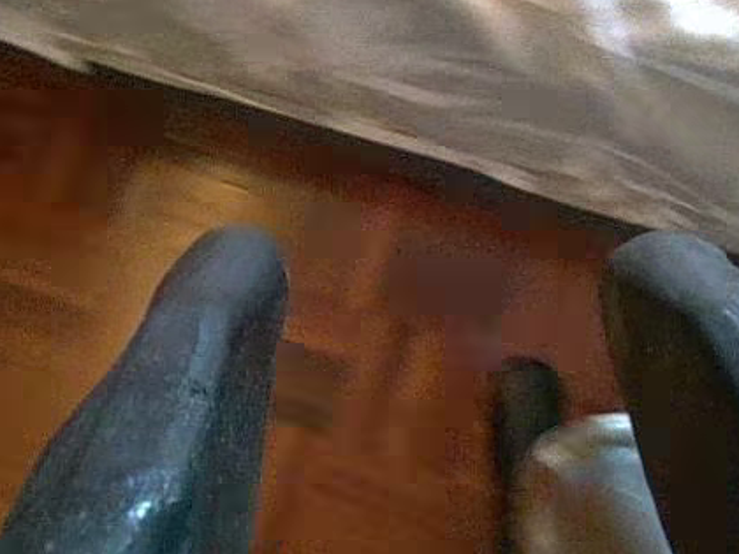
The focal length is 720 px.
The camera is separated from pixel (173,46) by 44 centimetres.
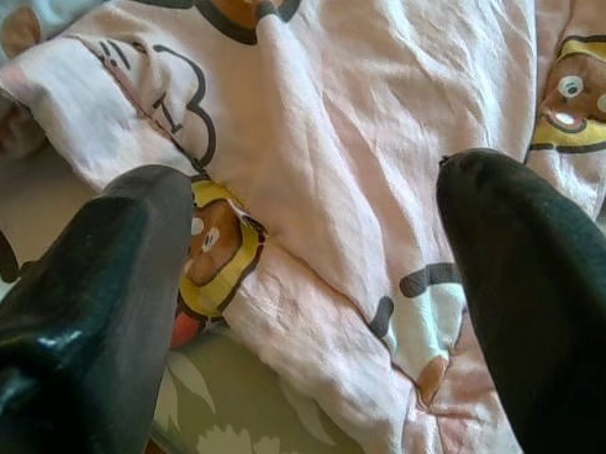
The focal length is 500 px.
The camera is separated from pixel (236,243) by 25 centimetres.
